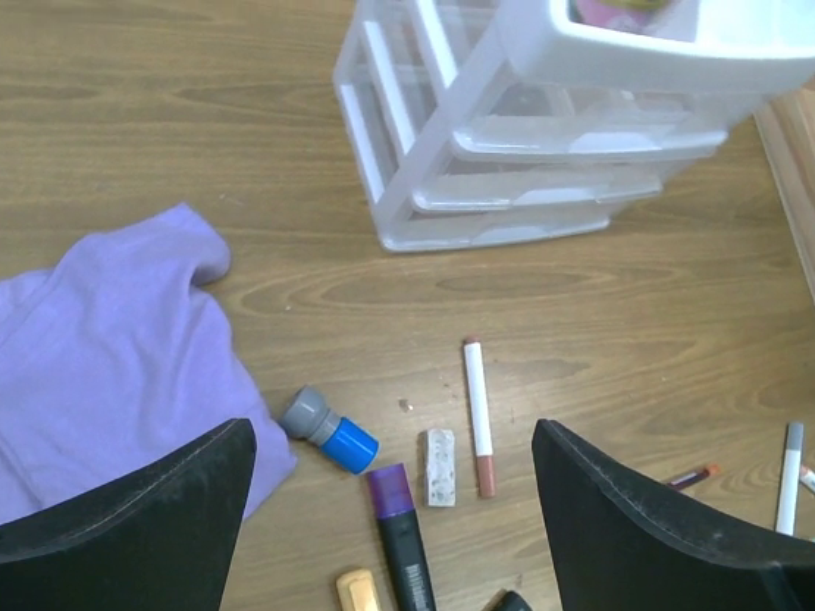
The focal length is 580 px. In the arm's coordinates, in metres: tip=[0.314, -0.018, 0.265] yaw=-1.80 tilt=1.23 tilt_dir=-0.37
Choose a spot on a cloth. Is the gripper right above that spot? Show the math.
Cloth: at (87, 366)
Spot straight below the gripper: (265, 507)
Error right in the image ≈ -0.110 m
Error up in the image ≈ 0.072 m
Image right, in the arm's axes = (cos(yaw), sin(yaw)) = (cos(-1.80), sin(-1.80)) = (-0.227, -0.974)
Image up, in the arm's axes = (-sin(yaw), cos(yaw)) = (0.974, -0.227)
Move = error right * image right + error up * image up = -0.110 * (-0.227, -0.974) + 0.072 * (0.974, -0.227) = (0.095, 0.091) m
Target = tip + move = (0.314, -0.018) + (0.095, 0.091) = (0.409, 0.073) m
Distance to move = sqrt(0.095^2 + 0.091^2) = 0.132 m
Lined up (within 0.02 m)? 0.132 >= 0.02, so no
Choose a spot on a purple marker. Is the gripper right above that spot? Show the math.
Purple marker: at (394, 507)
Spot straight below the gripper: (265, 507)
Error right in the image ≈ 0.082 m
Error up in the image ≈ 0.002 m
Image right, in the arm's axes = (cos(yaw), sin(yaw)) = (cos(-1.80), sin(-1.80)) = (-0.227, -0.974)
Image up, in the arm's axes = (-sin(yaw), cos(yaw)) = (0.974, -0.227)
Move = error right * image right + error up * image up = 0.082 * (-0.227, -0.974) + 0.002 * (0.974, -0.227) = (-0.017, -0.080) m
Target = tip + move = (0.314, -0.018) + (-0.017, -0.080) = (0.297, -0.098) m
Distance to move = sqrt((-0.017)^2 + (-0.080)^2) = 0.082 m
Lined up (within 0.02 m)? 0.082 >= 0.02, so no
